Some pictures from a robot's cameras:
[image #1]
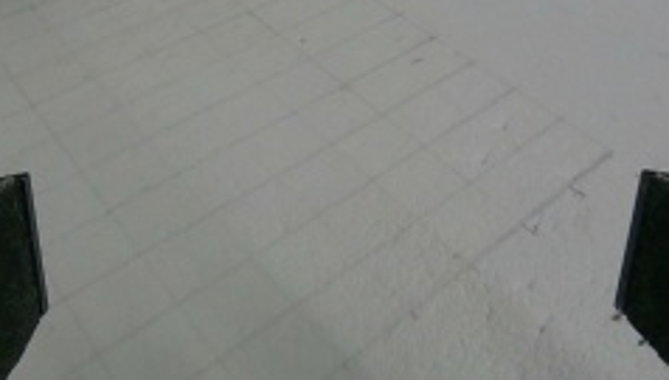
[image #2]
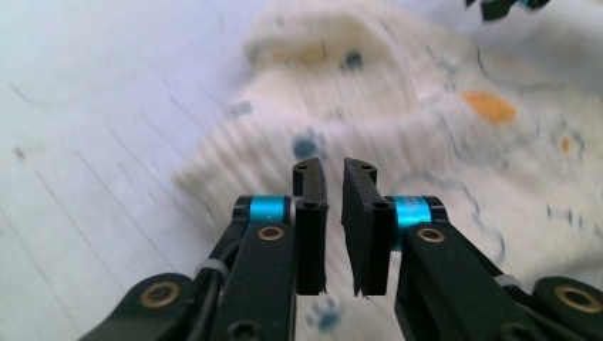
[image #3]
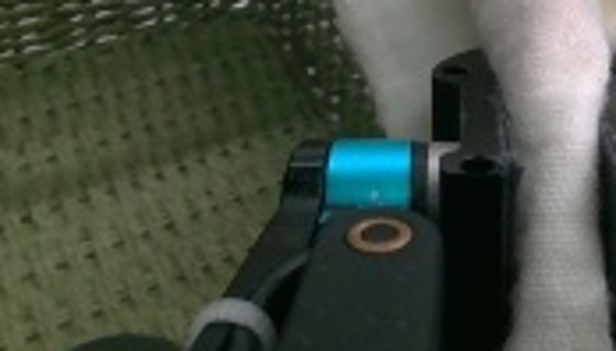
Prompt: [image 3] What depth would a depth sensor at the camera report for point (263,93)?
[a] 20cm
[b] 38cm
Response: b

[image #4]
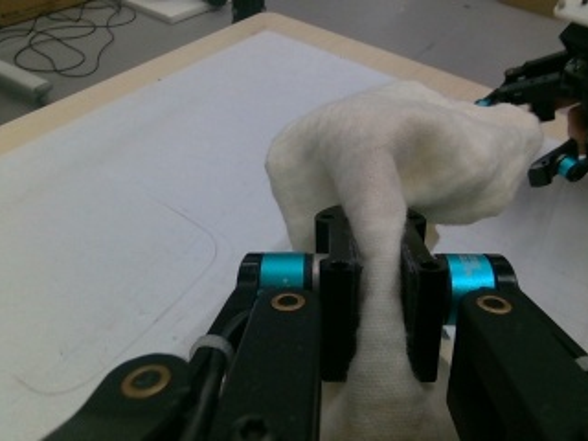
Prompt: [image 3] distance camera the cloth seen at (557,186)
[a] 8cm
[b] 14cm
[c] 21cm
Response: a

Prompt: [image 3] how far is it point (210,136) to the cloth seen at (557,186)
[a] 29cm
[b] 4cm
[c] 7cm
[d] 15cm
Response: a

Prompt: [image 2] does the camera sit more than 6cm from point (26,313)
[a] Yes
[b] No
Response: a

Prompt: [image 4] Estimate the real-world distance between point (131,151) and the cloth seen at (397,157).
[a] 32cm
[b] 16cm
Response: a

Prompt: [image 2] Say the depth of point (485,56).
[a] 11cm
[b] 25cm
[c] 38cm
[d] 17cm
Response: b

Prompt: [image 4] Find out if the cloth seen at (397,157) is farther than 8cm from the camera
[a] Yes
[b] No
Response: a

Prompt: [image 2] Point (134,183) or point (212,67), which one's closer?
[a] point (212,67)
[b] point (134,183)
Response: b

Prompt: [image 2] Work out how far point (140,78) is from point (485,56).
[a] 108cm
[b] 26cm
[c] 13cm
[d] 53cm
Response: b

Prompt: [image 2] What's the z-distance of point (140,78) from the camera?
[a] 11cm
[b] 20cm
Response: b

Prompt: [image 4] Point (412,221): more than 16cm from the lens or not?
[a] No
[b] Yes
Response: a

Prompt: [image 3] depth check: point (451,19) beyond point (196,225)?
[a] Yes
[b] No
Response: b

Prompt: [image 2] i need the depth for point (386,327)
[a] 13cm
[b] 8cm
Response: a

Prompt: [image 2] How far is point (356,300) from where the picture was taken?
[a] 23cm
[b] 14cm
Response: b

